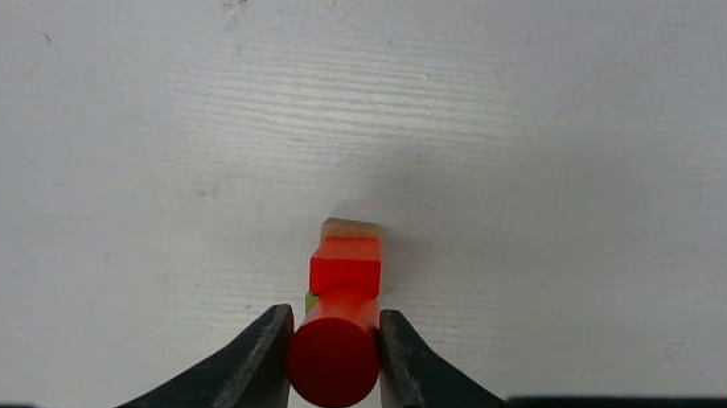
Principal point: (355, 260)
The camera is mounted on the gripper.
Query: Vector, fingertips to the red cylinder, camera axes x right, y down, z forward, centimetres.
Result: [0.0, 0.7, -1.6]
